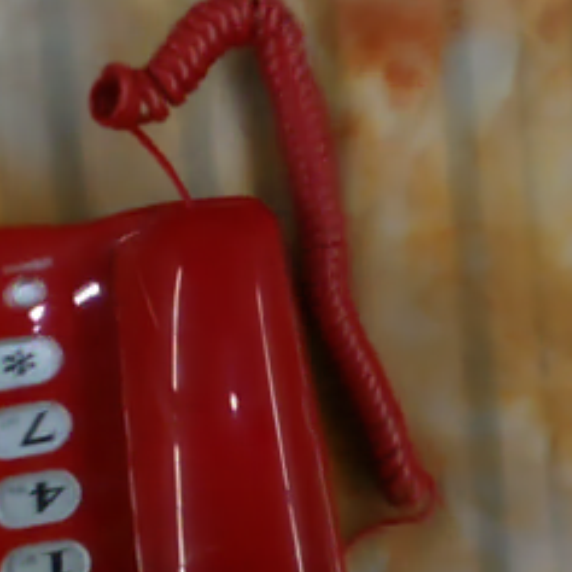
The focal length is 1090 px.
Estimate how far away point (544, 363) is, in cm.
33.9
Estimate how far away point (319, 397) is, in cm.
33.3
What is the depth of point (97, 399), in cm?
29.3
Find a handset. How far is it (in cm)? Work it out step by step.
Location: (252, 409)
Edge pixels: (129, 443), (315, 412)
Apparent span = sqrt((315 - 129)**2 + (443 - 412)**2) = 189 px
Real span ~ 4.9 cm
Depth = focal length * real span / apparent span = 1090 * 4.9 / 189 = 28.3 cm
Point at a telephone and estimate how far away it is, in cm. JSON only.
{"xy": [20, 438], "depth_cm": 29.2}
